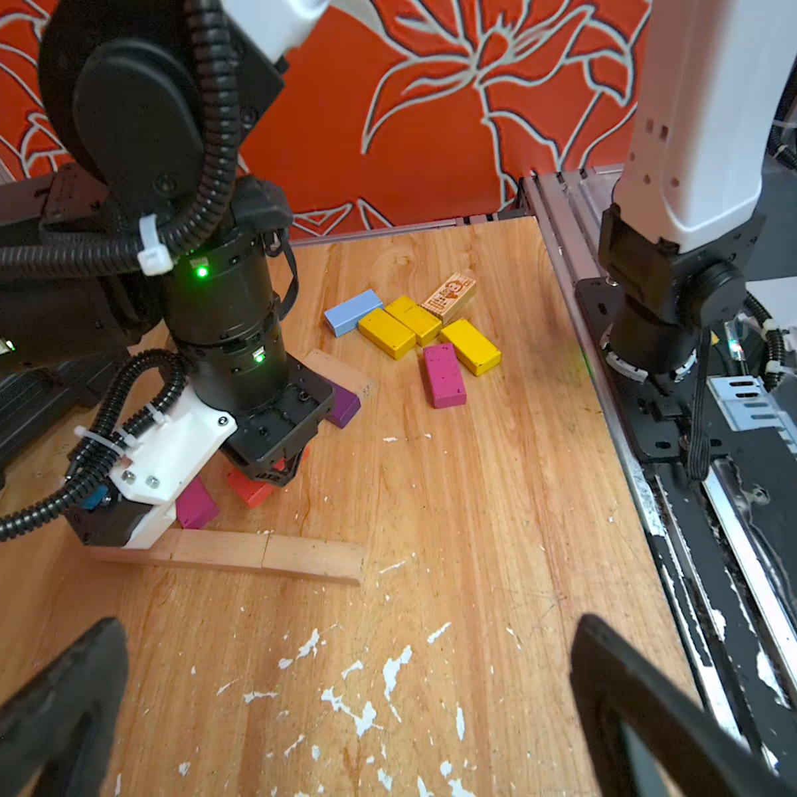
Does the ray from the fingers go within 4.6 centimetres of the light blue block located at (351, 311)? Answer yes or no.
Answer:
no
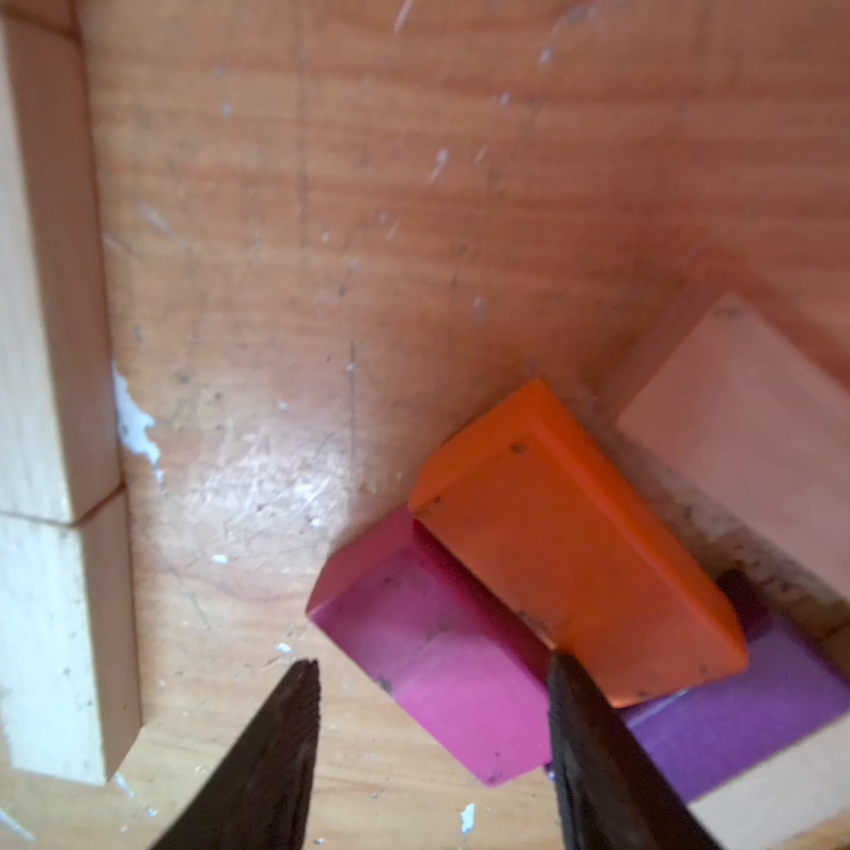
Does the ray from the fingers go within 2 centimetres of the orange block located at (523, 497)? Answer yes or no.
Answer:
no
